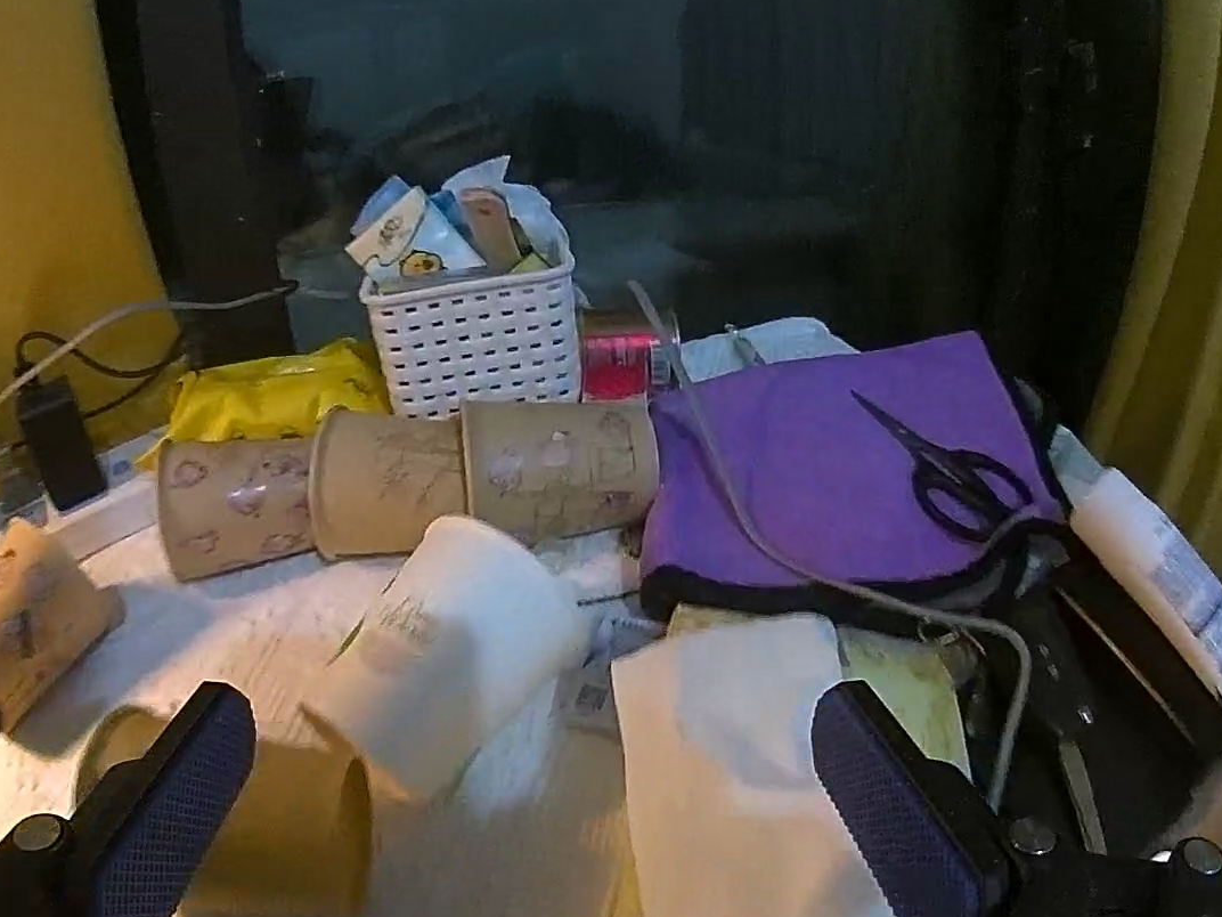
Question: To increase the gap between the white cup at (455, 650) and the brown cup at (269, 811) by moving only the white cup at (455, 650), do I sweep it left or right in the image?
(A) left
(B) right
Answer: (B) right

Question: Does the part of the purple cloth at (828, 468) fall inside the left half of the frame?
(A) yes
(B) no
Answer: (B) no

Question: Suppose a fan blew on the brown cup at (269, 811) from the side that faces the centre of the picture. Which way would it get pushed, left or right?
(A) right
(B) left
Answer: (B) left

